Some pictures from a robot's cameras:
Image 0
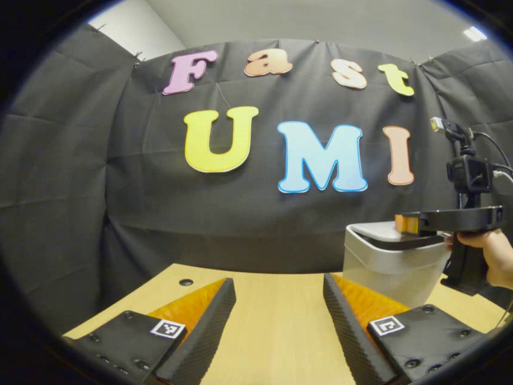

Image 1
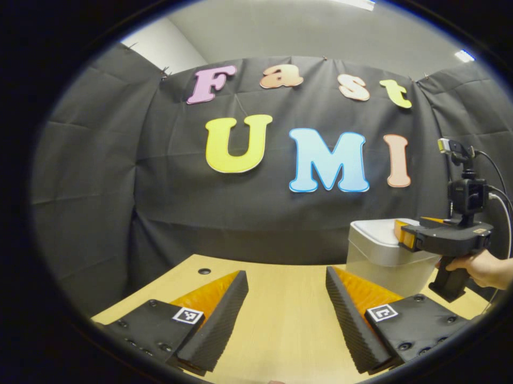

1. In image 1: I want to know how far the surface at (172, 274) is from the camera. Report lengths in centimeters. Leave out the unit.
63.6
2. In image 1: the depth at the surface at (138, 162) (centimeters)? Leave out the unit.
90.4
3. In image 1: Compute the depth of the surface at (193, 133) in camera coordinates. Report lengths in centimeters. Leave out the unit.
84.6
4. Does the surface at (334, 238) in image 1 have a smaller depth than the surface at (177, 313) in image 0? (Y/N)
N
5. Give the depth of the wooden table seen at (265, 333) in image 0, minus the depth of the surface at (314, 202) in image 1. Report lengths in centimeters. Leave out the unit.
-32.2
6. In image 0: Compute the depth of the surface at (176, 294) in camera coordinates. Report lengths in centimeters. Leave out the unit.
59.1
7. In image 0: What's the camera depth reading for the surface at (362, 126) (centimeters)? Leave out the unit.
70.8
